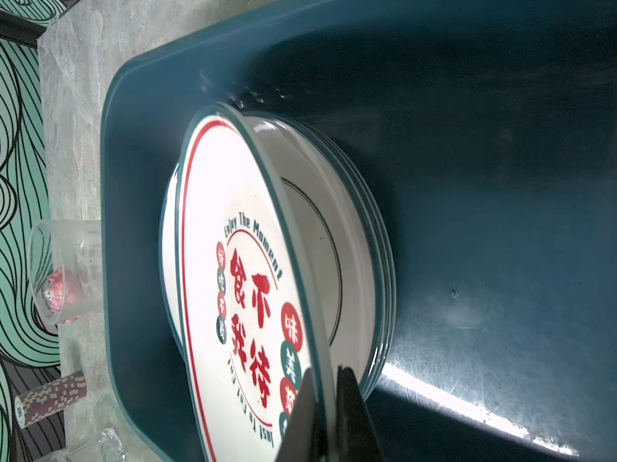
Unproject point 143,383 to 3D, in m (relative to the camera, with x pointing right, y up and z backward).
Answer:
(-0.132, -0.114, -0.255)

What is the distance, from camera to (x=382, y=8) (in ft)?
0.345

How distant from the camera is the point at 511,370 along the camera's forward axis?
0.483 feet

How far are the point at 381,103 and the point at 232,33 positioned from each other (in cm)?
8.7

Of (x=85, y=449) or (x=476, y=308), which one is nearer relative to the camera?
(x=476, y=308)

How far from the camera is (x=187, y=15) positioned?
0.898 feet

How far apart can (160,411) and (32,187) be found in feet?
1.681

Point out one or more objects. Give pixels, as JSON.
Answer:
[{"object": "clear glass tumbler", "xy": [67, 274]}]

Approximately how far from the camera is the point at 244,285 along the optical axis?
0.552 feet

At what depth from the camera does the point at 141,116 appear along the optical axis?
227 millimetres

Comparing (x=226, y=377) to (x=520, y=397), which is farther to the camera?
(x=226, y=377)

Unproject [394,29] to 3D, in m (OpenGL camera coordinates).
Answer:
(0.036, 0.078, -0.116)

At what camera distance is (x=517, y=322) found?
0.143 meters

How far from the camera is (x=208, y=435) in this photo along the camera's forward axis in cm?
20.5

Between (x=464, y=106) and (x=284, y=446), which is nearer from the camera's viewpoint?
(x=284, y=446)

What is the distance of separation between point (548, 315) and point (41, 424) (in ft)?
2.563

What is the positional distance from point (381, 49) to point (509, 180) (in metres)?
0.085

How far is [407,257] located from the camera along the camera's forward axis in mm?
172
